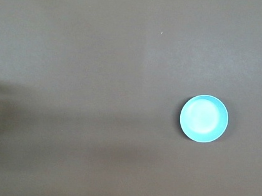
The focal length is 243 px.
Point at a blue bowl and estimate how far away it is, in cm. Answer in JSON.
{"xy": [205, 120], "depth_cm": 62.7}
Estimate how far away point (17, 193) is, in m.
0.682
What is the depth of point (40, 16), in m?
0.619
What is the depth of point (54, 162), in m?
0.667
